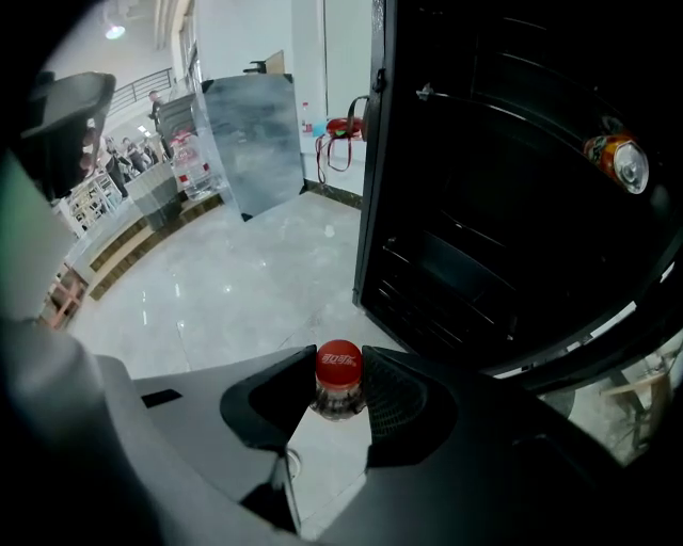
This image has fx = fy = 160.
What's the range from the camera to point (276, 177)?
1) 0.448 metres
2) 1.831 metres
3) 0.906 metres
Answer: 3) 0.906 metres
What's the additional depth of point (261, 295) compared with point (473, 293)?
1) 0.244 metres
2) 0.396 metres
Answer: 1) 0.244 metres
How much distance separates the camera from the grey panel at (250, 139)?
1) 0.655 metres
2) 1.344 metres
Answer: 1) 0.655 metres
Point (274, 197): less than 0.53 metres from camera?
1) No
2) Yes
Answer: 1) No
Check whether the distance from the camera to point (352, 135) is below 0.5 metres.
1) No
2) Yes
Answer: 1) No
How far away does point (385, 246) sit from the point where this was shot?
1) 0.206 metres
2) 0.338 metres
Answer: 2) 0.338 metres
From point (261, 295), how far is the grey panel at (250, 139)?
1) 0.473 metres
2) 1.433 metres
3) 0.272 metres
4) 0.824 metres
Answer: 4) 0.824 metres
